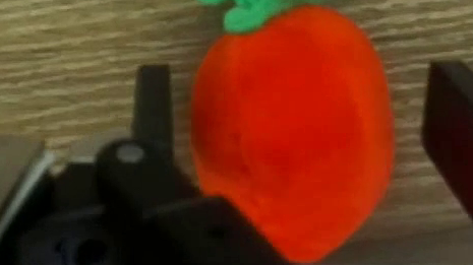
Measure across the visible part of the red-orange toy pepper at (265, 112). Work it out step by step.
True span: about 4.6 cm
Edges: (193, 143), (381, 63)
Span in the image = sqrt((381 - 193)^2 + (143 - 63)^2) = 204 px
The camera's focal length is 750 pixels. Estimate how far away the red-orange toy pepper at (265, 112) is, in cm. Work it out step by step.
Distance = focal length * true span / span in the image = 750 * 4.6 / 204 = 16.9 cm
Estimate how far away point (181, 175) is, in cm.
11.7
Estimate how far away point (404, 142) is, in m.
0.198
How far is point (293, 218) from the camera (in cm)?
16.1
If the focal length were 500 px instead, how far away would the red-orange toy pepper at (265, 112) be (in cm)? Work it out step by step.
Distance = focal length * true span / span in the image = 500 * 4.6 / 204 = 11.3 cm
